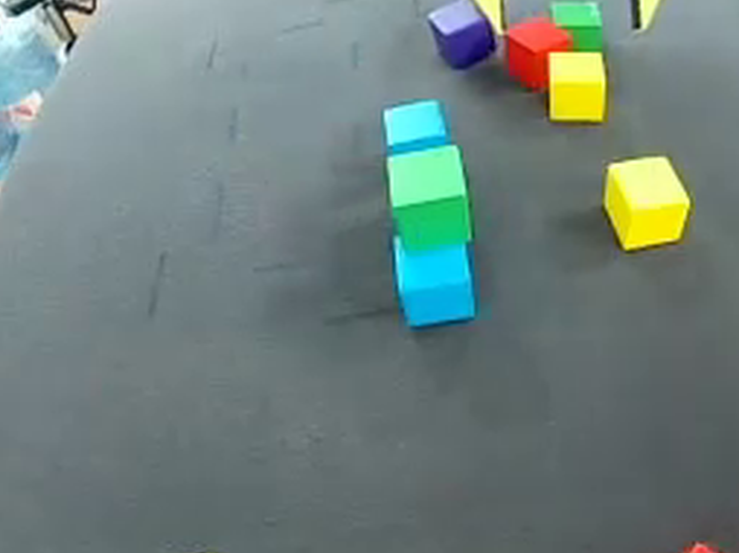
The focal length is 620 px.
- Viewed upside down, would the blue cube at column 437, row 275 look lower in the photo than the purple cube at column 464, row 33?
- No.
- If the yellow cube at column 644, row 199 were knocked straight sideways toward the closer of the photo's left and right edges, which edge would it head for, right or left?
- Right.
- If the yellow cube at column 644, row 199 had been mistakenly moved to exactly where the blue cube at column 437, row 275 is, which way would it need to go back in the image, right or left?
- Right.
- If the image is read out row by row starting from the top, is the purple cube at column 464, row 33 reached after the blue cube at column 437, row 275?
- No.
